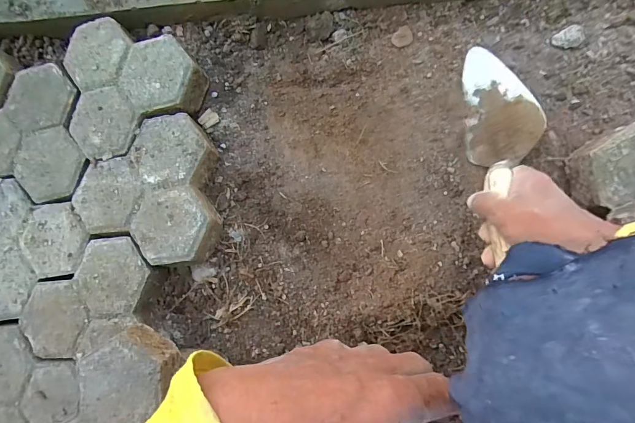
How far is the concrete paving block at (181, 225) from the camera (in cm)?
49.8
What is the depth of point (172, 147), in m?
0.487
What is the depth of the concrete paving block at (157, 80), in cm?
52.1
